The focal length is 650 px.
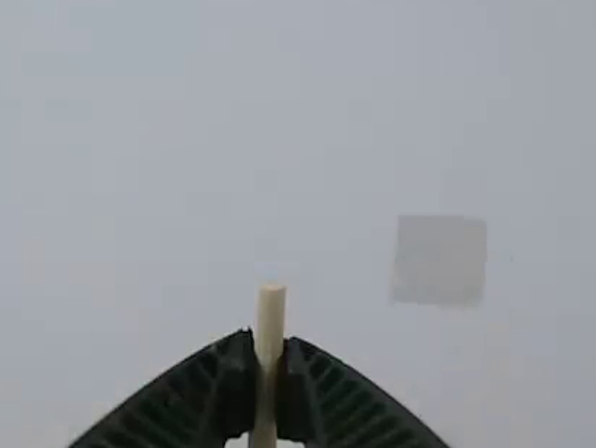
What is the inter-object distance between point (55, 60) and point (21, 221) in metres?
0.109

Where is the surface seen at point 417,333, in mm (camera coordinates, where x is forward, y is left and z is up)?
(403, -74, -68)

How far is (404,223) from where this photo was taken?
401mm

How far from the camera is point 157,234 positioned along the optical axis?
0.427 m

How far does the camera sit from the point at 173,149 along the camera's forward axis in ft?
1.386

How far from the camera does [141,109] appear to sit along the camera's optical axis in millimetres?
425

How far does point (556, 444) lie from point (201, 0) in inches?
13.73

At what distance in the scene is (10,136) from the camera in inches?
17.28

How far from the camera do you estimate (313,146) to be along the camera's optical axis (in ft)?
1.342

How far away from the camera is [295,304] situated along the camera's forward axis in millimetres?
414

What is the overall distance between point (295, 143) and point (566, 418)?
23.3cm

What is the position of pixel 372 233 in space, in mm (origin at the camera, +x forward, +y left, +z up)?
(405, -46, -6)

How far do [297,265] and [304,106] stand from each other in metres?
0.100

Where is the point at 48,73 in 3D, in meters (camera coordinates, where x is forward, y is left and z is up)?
(0.433, 0.163, 0.098)

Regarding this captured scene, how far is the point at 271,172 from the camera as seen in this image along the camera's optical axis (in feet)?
1.359

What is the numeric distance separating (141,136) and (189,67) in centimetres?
5.4

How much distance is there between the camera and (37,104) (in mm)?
435

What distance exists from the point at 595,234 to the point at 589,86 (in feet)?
0.282
